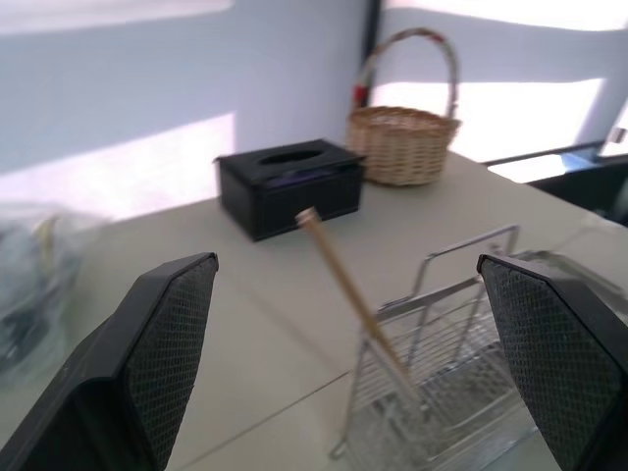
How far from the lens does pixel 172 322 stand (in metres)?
0.07

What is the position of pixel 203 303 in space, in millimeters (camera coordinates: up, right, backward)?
(-16, -27, -93)

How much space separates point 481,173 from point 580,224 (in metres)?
0.20

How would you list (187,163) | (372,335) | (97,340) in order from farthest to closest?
(187,163) → (372,335) → (97,340)

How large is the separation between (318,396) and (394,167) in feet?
1.46

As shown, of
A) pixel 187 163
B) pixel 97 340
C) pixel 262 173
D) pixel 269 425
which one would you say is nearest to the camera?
pixel 97 340

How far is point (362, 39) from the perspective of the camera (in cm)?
86.3

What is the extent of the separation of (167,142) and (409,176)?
1.502 feet

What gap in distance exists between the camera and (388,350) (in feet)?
0.77

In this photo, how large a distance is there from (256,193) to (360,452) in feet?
1.08

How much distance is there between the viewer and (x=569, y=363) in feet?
0.22

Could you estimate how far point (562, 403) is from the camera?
0.229 ft

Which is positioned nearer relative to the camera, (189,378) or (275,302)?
(189,378)

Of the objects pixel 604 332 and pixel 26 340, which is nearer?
pixel 604 332

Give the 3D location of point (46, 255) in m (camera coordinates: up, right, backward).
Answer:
(-0.017, -0.258, -0.369)

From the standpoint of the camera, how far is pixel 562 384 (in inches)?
2.75

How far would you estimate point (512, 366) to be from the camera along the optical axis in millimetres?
87

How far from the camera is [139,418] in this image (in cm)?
6.2

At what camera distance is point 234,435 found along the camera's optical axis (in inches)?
12.12

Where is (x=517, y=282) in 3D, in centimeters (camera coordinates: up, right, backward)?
(-1.0, 4.5, -8.6)

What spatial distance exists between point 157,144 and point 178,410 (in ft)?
2.44

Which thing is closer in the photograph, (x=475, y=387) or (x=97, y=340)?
(x=97, y=340)
